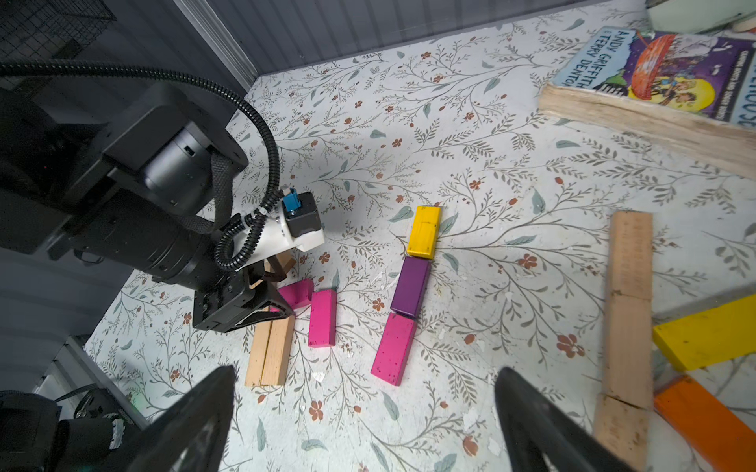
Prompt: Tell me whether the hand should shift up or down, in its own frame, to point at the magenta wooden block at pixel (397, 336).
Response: down

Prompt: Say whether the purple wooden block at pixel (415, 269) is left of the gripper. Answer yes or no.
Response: no

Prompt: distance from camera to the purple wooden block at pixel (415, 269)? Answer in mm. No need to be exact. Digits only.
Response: 297

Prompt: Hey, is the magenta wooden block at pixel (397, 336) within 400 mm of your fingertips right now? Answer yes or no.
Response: yes

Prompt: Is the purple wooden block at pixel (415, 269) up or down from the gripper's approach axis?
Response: down

